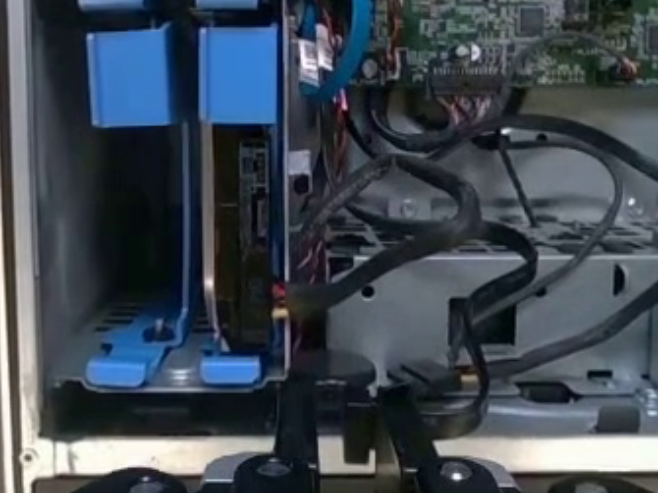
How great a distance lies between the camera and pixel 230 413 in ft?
0.715

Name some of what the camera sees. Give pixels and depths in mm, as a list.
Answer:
- disk (246, 217): 219 mm

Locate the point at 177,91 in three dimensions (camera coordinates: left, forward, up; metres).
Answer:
(0.043, 0.216, 0.044)

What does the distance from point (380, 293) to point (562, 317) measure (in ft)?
0.215

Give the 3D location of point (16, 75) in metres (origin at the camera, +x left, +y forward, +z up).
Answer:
(0.081, 0.195, 0.044)

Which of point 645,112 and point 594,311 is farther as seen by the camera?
point 645,112

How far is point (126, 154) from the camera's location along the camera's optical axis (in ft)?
1.063

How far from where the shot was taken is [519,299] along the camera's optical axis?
27.9 centimetres

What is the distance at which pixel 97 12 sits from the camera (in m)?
0.204

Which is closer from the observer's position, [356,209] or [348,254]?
[348,254]

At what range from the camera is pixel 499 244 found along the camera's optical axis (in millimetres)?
292

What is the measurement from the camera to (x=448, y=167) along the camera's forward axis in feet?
1.180

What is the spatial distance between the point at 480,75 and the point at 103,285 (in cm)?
18.3

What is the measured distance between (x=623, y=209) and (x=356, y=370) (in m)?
0.184

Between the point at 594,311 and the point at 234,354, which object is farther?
the point at 594,311

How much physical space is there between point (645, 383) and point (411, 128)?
14.2 centimetres

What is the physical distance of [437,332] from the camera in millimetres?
281

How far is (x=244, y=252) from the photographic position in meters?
0.220
